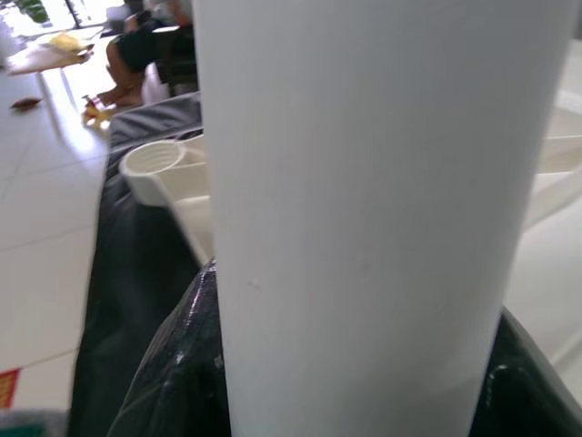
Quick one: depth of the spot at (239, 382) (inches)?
2.4
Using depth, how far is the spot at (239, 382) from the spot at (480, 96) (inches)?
2.3
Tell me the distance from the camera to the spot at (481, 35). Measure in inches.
1.9
